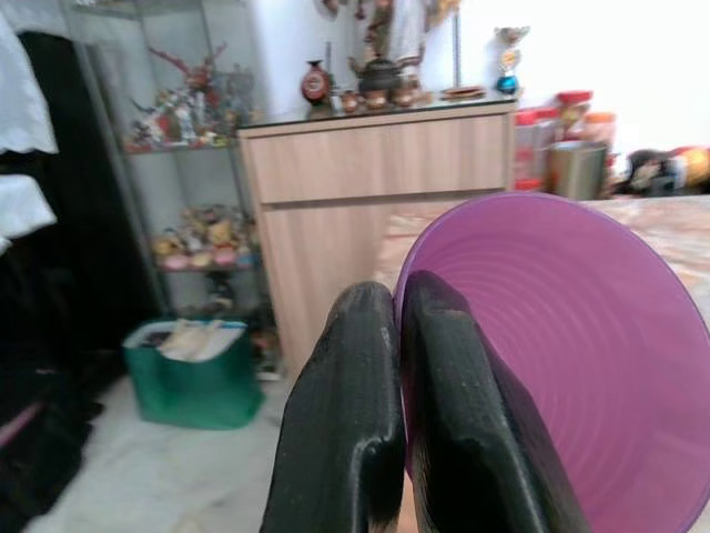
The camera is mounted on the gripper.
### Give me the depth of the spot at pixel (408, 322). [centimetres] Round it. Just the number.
8

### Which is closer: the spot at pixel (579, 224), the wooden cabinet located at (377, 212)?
spot at pixel (579, 224)

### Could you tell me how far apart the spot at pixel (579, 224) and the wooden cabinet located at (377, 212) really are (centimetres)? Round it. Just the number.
86

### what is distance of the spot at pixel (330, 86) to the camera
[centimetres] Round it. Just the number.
124

